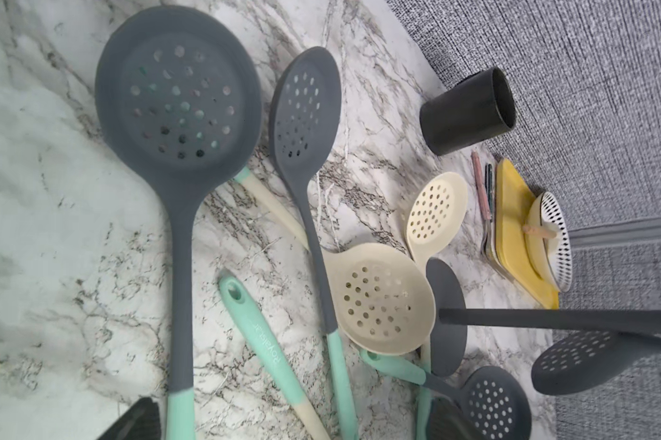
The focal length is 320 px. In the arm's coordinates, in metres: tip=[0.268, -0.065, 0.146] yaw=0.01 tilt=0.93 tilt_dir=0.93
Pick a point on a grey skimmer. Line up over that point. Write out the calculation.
Grey skimmer: at (179, 104)
Where the gripper would land: (150, 358)
Offset right in the image ≈ -0.002 m
Offset up in the image ≈ 0.151 m
Image right, in the arm's axes = (cos(yaw), sin(yaw)) = (cos(0.01), sin(0.01)) = (1.000, 0.010)
Image up, in the arm's axes = (-sin(yaw), cos(yaw)) = (-0.010, 1.000)
Move = offset right × image right + offset up × image up = -0.002 × (1.000, 0.010) + 0.151 × (-0.010, 1.000) = (-0.004, 0.151) m
New position = tip + move = (0.268, -0.065) + (-0.004, 0.151) = (0.264, 0.086) m
Distance to move = √((-0.004)² + 0.151²) = 0.151 m
Already lined up (within 0.02 m)? 0.151 ≥ 0.02, so no
